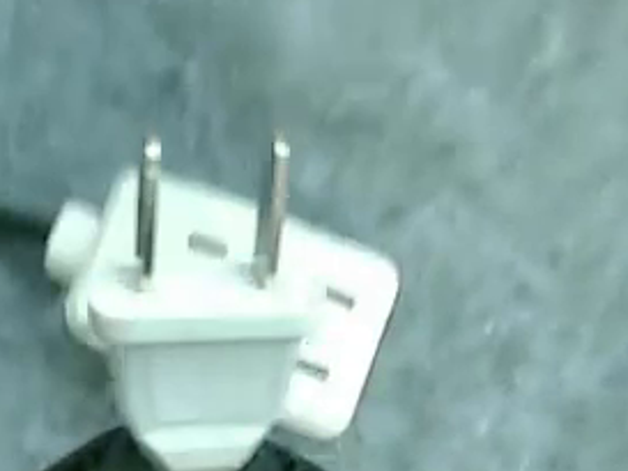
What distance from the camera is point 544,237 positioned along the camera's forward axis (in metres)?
0.188

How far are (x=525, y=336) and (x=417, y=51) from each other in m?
0.055

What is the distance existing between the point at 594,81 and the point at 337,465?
8.4 cm

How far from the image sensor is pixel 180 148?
182 millimetres

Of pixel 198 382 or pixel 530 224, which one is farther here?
pixel 530 224

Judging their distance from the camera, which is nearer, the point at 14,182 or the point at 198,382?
the point at 198,382

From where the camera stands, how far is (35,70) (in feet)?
0.596

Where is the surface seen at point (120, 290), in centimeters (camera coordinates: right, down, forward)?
(-2.0, 0.6, 10.7)

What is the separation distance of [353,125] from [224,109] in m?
0.023

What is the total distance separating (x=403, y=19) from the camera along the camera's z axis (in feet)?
0.624

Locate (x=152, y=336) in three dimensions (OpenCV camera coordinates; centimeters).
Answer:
(-1.6, 1.0, 10.3)

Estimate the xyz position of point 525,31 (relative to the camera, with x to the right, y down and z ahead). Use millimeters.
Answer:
(38, -37, 192)

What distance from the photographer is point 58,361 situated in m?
0.176

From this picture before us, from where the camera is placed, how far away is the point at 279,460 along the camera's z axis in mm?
122

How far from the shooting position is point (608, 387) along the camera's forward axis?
18.5cm

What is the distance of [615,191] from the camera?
7.49 inches

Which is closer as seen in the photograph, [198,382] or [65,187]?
[198,382]

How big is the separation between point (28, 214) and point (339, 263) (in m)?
0.056

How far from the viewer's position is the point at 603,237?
189 mm

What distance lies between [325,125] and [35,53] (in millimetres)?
53

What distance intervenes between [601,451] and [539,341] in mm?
22
